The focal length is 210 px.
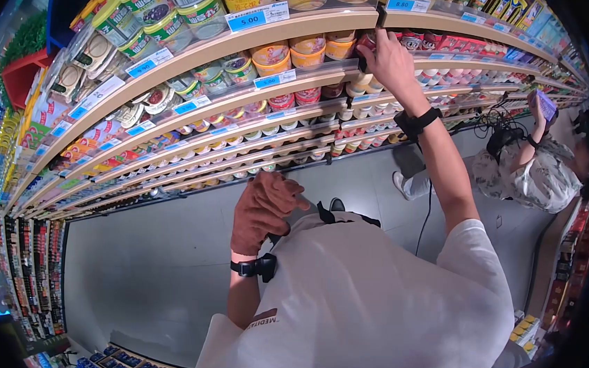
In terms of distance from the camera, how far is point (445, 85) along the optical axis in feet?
1.966

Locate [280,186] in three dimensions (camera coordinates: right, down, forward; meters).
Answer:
(-0.033, 0.006, 0.494)

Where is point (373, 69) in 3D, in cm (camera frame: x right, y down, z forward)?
(16.2, -22.6, 36.2)

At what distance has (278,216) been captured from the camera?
501mm

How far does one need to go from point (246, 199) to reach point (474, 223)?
449 millimetres

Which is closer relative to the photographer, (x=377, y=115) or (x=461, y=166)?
(x=461, y=166)

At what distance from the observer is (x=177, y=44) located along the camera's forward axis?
0.824 feet

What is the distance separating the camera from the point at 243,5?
8.99 inches

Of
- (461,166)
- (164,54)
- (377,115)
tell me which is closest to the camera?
(164,54)

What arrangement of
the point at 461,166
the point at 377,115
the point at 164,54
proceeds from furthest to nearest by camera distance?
the point at 377,115 > the point at 461,166 > the point at 164,54

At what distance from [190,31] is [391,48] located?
1.188ft

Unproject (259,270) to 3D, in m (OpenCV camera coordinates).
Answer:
(-0.080, 0.203, 0.465)

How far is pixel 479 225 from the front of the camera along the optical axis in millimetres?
258

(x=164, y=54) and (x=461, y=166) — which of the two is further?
(x=461, y=166)

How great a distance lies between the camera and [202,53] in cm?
28.2

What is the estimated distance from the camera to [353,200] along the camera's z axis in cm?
150.6

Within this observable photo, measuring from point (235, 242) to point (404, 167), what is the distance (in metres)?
1.316

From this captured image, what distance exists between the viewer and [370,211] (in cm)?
149.5

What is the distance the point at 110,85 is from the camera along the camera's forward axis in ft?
0.811

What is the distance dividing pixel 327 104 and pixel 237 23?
43.9 cm

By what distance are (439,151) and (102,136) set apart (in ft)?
2.716

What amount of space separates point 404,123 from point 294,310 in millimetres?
401
